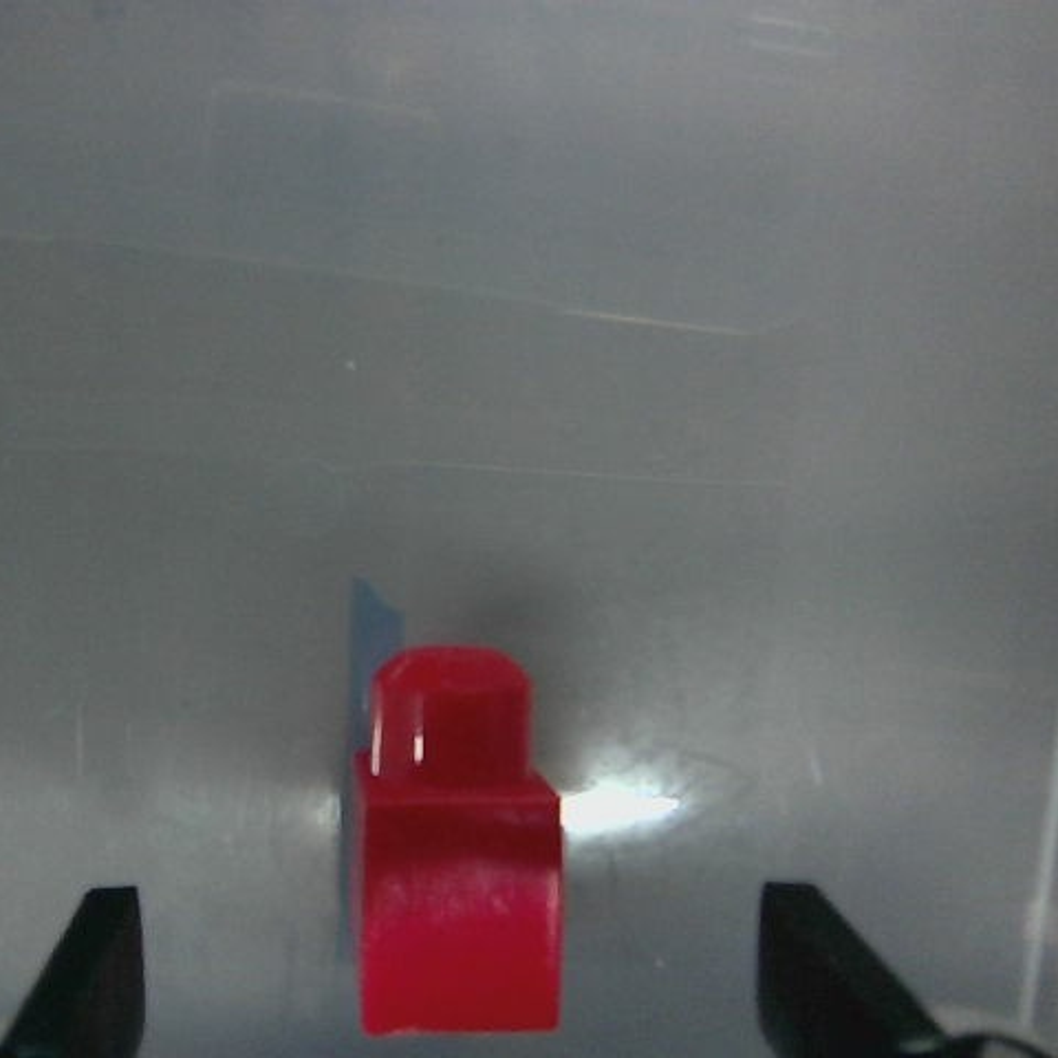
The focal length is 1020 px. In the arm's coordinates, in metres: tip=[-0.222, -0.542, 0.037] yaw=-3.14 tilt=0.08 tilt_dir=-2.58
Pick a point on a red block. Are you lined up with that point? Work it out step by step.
Red block: pixel (459, 893)
Spot straight below the gripper: (454, 899)
Error right in the image ≈ 0.000 m
Error up in the image ≈ 0.003 m
Image right, in the arm's axes = (cos(yaw), sin(yaw)) = (cos(-3.14), sin(-3.14)) = (-1.000, -0.002)
Image up, in the arm's axes = (-sin(yaw), cos(yaw)) = (0.002, -1.000)
Move = error right * image right + error up * image up = 0.000 * (-1.000, -0.002) + 0.003 * (0.002, -1.000) = (0.000, -0.003) m
New position = tip + move = (-0.222, -0.542) + (0.000, -0.003) = (-0.222, -0.545) m
Distance to move = sqrt(0.000^2 + (-0.003)^2) = 0.003 m
Lined up (within 0.02 m)? 0.003 < 0.02, so yes
